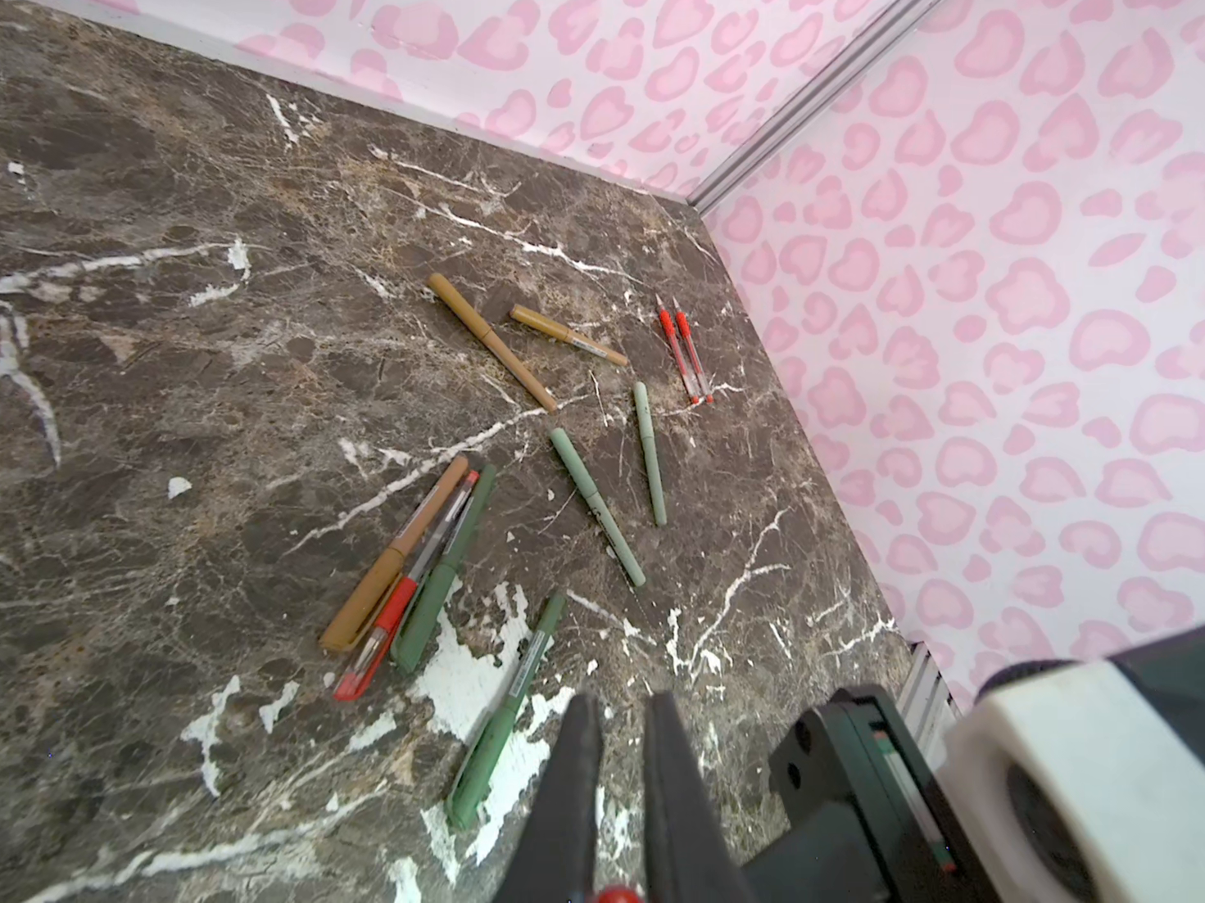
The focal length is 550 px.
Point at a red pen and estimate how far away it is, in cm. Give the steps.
Position in the image: (695, 393)
Edge pixels: (656, 295), (698, 403)
Size in the image = sqrt((698 - 656)**2 + (403 - 295)**2) = 116 px
Actual size ~ 13.4 cm
Depth = focal length * actual size / size in the image = 550 * 13.4 / 116 = 63.5 cm
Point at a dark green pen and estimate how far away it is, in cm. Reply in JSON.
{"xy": [471, 788], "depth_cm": 29.5}
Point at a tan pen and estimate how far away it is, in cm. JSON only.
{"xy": [438, 283], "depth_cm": 42.8}
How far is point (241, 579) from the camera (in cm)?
27.2
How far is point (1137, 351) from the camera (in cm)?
63.5
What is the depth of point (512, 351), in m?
0.468
